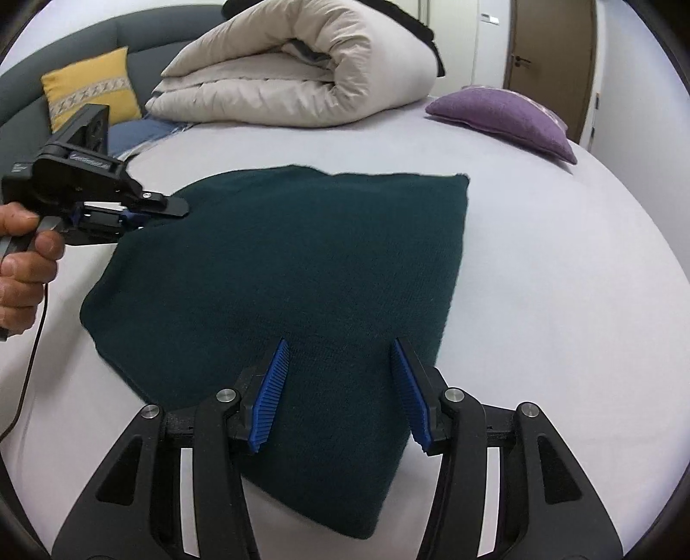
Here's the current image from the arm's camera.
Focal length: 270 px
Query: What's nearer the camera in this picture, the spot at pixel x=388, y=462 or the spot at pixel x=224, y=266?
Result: Going with the spot at pixel x=388, y=462.
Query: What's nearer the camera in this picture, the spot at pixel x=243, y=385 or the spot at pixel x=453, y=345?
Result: Going with the spot at pixel x=243, y=385.
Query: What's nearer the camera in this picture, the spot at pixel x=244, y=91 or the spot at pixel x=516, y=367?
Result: Going with the spot at pixel x=516, y=367.
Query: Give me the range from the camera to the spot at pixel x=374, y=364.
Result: Looks like 0.138 m.
